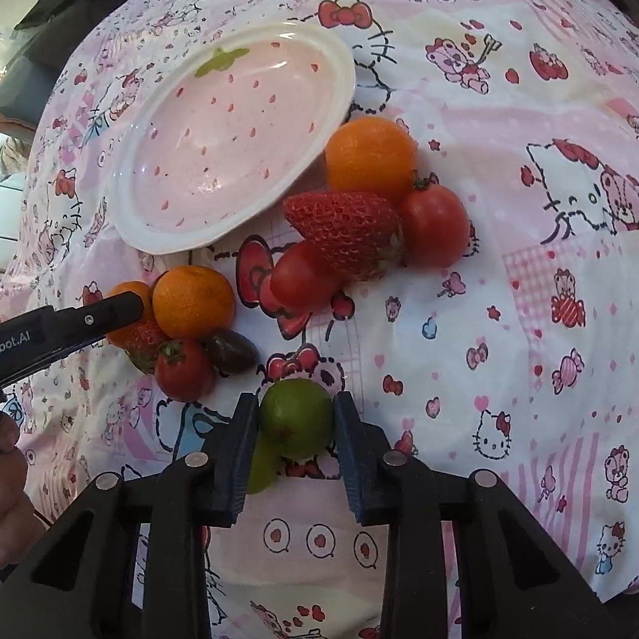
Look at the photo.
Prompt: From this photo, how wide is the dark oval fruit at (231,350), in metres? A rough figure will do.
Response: 0.02 metres.

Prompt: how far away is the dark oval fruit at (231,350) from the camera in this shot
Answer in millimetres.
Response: 138 millimetres.

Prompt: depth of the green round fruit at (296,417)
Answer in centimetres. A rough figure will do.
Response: 11 centimetres.

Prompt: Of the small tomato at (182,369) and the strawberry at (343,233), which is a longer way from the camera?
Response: The small tomato.

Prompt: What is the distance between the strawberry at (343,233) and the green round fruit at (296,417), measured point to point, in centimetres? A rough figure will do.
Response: 7 centimetres.

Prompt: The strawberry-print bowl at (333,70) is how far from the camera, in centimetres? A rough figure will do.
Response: 13 centimetres.

